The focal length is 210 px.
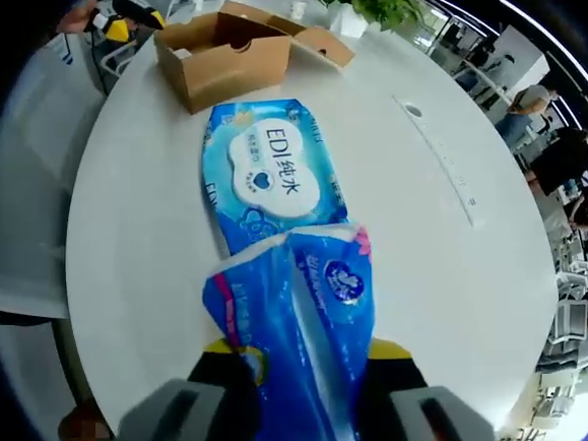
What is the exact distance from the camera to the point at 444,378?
0.513 ft

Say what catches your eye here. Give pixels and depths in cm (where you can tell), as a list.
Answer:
- pack (299, 332): 7.2 cm
- shoe box (223, 56)

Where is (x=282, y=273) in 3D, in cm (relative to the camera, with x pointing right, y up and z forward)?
(-0.5, -2.2, 8.5)

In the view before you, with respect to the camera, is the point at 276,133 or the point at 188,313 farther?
the point at 276,133

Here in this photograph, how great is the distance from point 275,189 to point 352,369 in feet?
0.48

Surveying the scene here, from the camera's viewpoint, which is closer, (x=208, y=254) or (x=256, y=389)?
(x=256, y=389)

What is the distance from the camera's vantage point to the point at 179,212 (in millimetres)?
192

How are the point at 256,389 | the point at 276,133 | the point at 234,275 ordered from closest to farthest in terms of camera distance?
the point at 256,389
the point at 234,275
the point at 276,133

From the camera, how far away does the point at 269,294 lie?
8.1 centimetres

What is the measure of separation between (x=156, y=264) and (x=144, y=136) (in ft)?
0.60

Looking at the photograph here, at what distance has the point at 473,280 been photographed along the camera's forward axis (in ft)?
0.71

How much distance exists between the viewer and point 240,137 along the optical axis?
0.19 m

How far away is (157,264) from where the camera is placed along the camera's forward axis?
0.17 meters

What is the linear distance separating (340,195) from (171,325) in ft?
0.63

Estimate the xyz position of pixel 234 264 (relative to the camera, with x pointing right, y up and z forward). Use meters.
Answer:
(-0.028, -0.020, 0.094)

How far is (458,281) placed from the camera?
21.0cm

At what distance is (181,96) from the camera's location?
261 millimetres

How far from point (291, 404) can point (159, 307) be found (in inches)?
6.05
